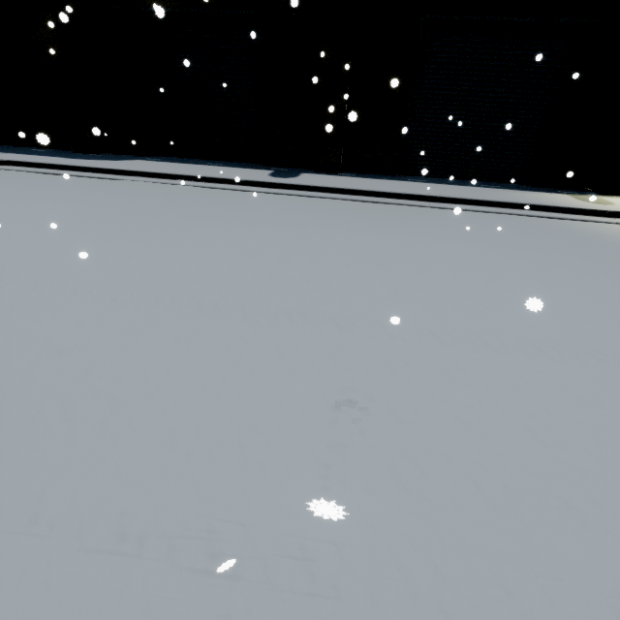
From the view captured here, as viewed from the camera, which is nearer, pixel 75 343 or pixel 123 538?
pixel 123 538

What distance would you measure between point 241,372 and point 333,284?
90.8 inches

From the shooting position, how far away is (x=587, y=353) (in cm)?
389

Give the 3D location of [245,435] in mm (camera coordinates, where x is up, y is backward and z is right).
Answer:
(-1103, -2727, -567)

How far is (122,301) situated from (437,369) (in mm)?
4241

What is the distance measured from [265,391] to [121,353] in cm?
175

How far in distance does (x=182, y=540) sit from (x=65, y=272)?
4750 mm

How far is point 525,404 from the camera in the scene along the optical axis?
10.3 ft

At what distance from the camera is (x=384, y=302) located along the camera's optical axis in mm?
4637

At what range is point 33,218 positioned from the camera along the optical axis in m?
6.95

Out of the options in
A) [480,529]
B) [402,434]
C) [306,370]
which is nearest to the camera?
[480,529]

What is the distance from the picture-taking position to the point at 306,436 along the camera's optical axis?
9.00 feet

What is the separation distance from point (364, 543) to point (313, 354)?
1897mm

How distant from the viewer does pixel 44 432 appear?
2648 millimetres

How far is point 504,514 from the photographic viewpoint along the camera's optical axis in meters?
2.29

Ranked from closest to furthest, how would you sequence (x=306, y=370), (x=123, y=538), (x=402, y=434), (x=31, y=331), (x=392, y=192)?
(x=123, y=538)
(x=402, y=434)
(x=306, y=370)
(x=31, y=331)
(x=392, y=192)

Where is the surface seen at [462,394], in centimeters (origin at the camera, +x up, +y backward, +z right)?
(-88, -321, 158)

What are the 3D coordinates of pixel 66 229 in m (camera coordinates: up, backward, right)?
(1.70, -6.52, -5.12)

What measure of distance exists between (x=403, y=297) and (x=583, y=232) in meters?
6.62

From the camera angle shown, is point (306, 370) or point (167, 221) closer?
point (306, 370)

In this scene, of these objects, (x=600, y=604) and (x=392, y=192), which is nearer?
(x=600, y=604)

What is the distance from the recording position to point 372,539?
211 centimetres

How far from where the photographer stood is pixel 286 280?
5082 mm
